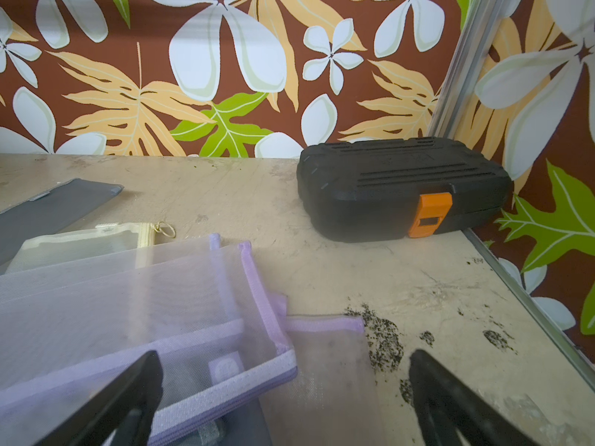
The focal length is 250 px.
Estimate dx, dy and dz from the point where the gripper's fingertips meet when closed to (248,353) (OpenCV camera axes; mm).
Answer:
(-28, 30, 69)

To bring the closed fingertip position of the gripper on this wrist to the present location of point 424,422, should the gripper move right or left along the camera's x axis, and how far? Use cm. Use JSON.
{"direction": "right", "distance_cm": 4.8}

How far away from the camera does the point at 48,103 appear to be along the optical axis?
40.7cm

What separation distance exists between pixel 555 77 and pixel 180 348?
458mm

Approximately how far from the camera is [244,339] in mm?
170

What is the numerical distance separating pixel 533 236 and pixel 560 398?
191 millimetres

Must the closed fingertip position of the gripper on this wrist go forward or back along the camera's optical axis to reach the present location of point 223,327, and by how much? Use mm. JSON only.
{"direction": "forward", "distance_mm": 79}

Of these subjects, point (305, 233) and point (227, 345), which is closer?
point (227, 345)

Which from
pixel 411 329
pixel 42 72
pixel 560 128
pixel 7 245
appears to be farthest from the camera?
pixel 42 72

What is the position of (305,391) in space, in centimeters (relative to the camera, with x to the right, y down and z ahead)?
(0.5, 11.1, 17.7)

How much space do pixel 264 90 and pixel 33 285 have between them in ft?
1.255

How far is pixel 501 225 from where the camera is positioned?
0.367 meters

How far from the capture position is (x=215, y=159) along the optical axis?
45.4 centimetres

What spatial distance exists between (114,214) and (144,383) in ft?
1.019

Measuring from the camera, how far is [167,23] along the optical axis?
0.361m

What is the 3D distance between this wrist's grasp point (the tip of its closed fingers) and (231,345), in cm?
8.6

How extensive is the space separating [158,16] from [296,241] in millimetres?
369

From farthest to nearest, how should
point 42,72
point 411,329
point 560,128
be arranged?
point 42,72 → point 560,128 → point 411,329

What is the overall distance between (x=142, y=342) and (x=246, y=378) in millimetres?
73

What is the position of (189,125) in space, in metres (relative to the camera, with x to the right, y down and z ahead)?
(-0.199, -0.166, 0.447)

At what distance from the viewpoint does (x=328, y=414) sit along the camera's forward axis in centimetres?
16.9

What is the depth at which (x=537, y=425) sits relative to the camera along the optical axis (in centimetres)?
18.1

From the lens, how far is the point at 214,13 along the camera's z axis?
1.181 ft

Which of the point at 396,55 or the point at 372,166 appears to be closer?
the point at 372,166

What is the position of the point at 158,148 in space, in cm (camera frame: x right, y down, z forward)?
(-26.7, -13.3, 46.7)

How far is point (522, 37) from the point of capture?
341mm

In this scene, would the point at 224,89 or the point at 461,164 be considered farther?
the point at 224,89
